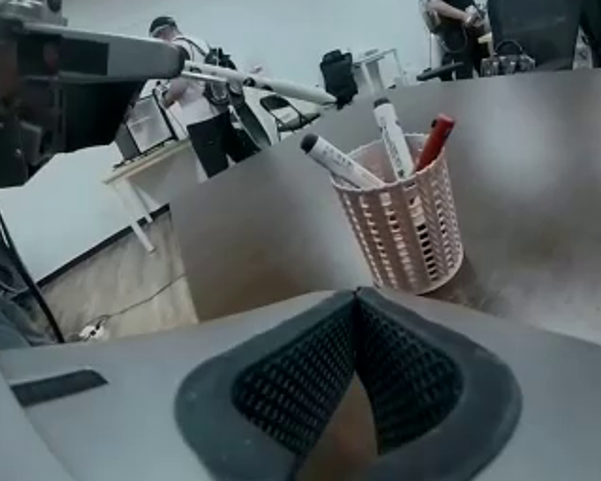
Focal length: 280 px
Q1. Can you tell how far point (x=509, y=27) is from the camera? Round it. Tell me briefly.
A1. Roughly 76 centimetres.

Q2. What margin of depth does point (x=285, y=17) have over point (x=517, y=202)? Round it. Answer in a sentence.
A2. It's 284 centimetres deeper.

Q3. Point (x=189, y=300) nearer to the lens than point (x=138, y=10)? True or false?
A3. true

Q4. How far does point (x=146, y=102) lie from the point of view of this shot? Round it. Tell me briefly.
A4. Approximately 242 centimetres.

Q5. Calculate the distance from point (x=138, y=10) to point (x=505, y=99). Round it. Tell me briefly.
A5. Close to 385 centimetres.

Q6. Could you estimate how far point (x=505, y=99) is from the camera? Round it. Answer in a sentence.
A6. Its depth is about 40 centimetres.

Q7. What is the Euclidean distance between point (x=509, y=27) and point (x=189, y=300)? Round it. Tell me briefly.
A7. About 223 centimetres.

